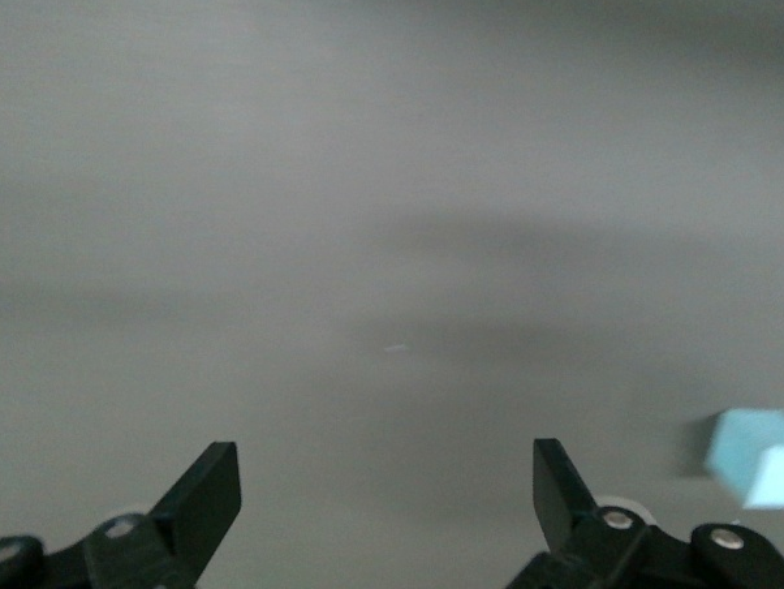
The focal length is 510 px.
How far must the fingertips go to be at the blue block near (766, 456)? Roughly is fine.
0.41 m
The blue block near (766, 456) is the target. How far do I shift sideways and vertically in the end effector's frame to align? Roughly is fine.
0.31 m to the right, 0.11 m down
